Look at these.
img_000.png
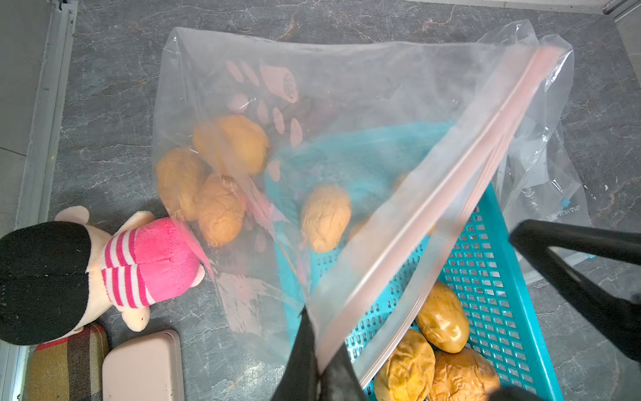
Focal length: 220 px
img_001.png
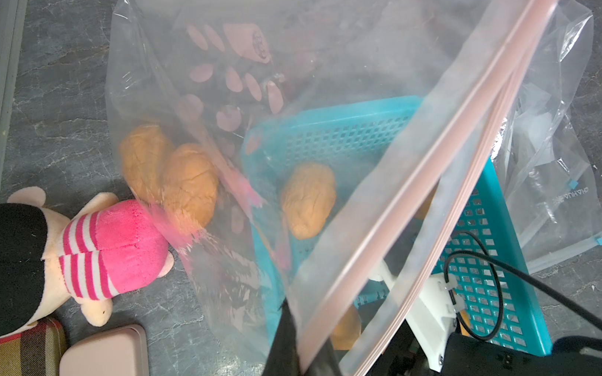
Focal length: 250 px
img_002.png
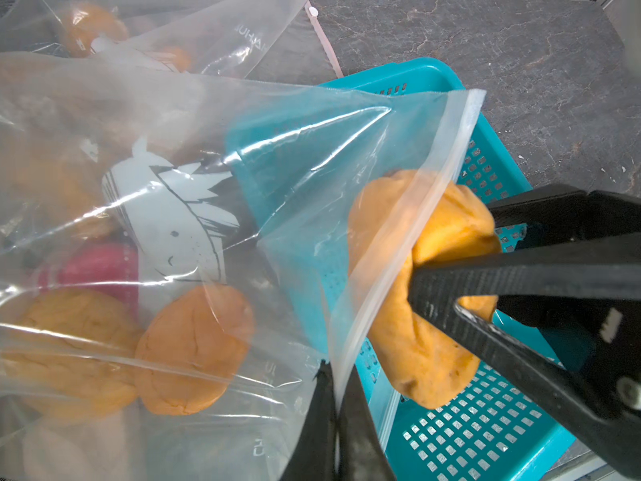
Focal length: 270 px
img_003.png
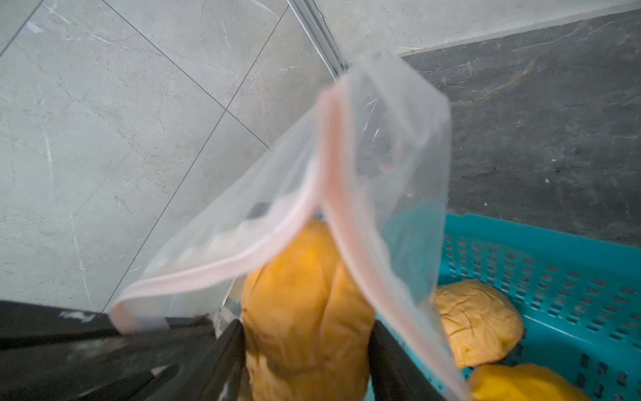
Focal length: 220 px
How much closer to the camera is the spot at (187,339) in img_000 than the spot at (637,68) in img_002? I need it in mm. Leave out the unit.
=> 214
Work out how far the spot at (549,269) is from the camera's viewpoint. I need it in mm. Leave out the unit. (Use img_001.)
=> 379
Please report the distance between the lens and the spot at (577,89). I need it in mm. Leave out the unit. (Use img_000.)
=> 467
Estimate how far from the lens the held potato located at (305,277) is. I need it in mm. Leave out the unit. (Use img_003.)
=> 82
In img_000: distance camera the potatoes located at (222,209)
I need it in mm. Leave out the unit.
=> 258
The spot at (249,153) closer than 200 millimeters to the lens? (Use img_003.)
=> No.
